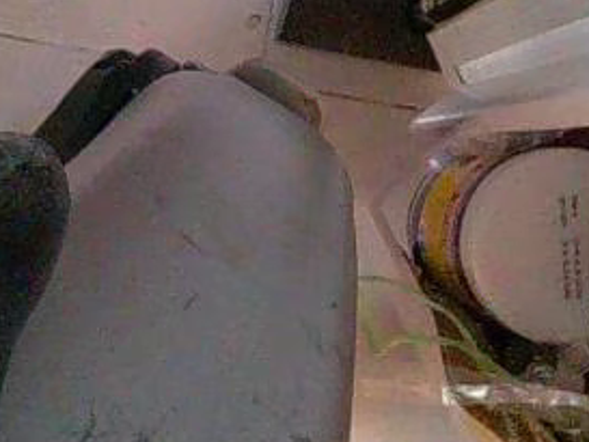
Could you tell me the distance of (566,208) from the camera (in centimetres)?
39.1

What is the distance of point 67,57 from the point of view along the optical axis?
551mm

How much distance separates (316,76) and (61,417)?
480 mm

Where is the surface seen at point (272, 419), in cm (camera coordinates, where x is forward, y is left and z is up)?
(12.2, 0.3, -2.6)

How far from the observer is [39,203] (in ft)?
0.312

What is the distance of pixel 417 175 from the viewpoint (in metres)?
0.557

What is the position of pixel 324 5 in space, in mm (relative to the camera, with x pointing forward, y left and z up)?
(514, -18, 129)

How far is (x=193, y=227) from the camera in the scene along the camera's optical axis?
14.3 centimetres

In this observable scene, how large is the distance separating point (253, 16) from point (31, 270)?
1.513 ft

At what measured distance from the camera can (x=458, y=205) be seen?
1.354 ft

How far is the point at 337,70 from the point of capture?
1.848 ft

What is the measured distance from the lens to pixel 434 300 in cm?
48.9

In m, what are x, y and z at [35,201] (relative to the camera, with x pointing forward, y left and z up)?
(0.095, 0.028, 0.002)

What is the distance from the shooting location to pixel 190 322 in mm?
124
